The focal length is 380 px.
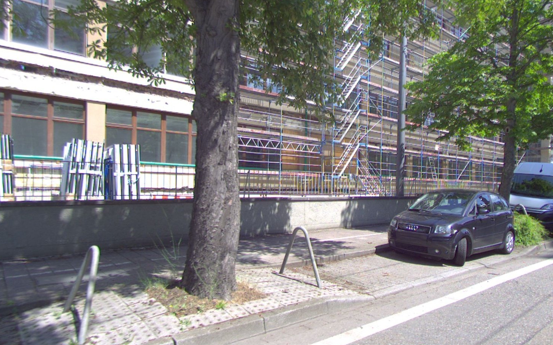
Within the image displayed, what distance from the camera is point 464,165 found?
3832 cm

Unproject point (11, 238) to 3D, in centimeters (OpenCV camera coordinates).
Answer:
(-468, 112, 684)

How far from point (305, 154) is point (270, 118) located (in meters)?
3.21

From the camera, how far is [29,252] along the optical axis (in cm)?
697

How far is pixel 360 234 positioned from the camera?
1046 centimetres

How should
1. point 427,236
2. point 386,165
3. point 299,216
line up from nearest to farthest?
point 427,236, point 299,216, point 386,165

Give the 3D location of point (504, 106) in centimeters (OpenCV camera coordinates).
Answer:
(824, -230, 1331)

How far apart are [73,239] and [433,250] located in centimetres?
709

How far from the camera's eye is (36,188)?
14867mm

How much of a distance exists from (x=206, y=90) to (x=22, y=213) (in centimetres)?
471

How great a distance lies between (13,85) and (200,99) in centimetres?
1347

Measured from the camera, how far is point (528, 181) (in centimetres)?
1347

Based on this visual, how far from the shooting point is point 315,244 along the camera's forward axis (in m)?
8.62

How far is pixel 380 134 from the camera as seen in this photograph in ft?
90.9

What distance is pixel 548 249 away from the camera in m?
9.71

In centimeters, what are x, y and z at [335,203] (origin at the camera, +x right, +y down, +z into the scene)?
(190, 94, 1185)

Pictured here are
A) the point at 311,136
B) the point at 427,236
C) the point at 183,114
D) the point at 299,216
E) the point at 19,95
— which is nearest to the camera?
the point at 427,236

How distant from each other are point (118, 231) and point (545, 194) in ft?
41.6

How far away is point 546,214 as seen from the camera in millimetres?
11393

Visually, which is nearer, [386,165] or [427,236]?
[427,236]

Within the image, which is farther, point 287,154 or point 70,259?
point 287,154

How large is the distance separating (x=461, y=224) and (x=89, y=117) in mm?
14685

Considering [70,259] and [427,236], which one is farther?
[427,236]
